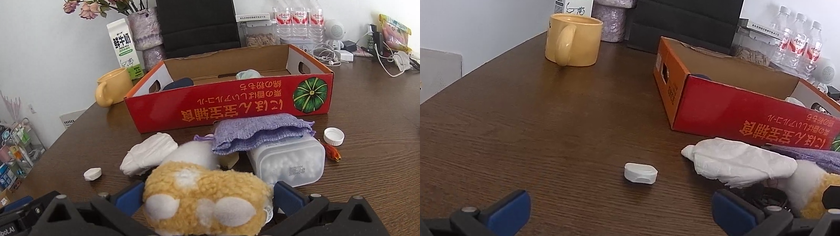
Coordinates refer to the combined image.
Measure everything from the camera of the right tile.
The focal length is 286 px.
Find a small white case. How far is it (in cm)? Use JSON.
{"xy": [641, 173], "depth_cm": 22.9}
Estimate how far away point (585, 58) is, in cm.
47.8
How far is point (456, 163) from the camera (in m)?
0.21
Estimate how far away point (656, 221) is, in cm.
20.4
